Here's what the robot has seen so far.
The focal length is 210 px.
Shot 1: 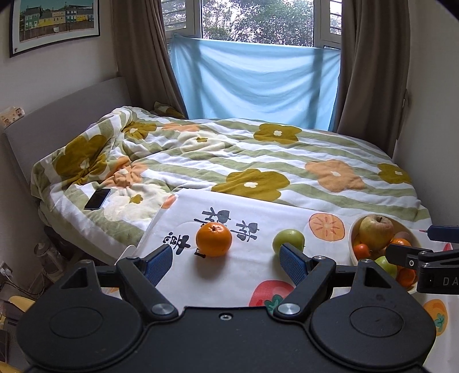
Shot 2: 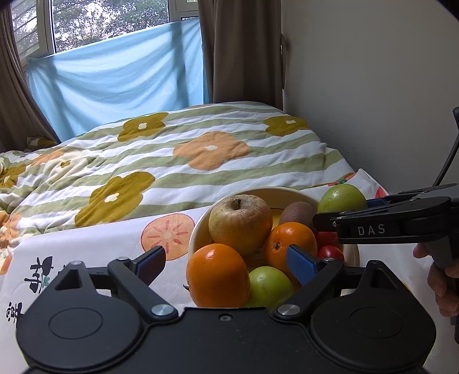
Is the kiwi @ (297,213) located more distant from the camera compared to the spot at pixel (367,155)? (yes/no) No.
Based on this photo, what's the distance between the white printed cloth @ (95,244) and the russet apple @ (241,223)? Best guess: 22.5 centimeters.
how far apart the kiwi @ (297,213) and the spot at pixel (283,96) The distance is about 129.3 centimeters.
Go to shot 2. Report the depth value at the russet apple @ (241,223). Somewhere near 21.8 centimeters.
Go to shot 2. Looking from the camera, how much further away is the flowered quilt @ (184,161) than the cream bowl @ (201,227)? 49.3 centimeters, approximately.
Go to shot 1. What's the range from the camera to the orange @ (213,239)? It's roughly 33.6 centimeters from the lens.
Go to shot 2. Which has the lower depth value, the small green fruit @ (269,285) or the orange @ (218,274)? The orange is closer to the camera.
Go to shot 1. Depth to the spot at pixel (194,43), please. Roughly 130.9 centimeters from the viewpoint.
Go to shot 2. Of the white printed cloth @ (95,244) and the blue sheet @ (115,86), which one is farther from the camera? The blue sheet.
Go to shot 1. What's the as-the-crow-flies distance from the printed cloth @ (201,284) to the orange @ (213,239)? Roughly 7.6 centimeters.
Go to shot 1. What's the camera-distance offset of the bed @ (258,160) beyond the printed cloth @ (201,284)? 65.4 centimeters.
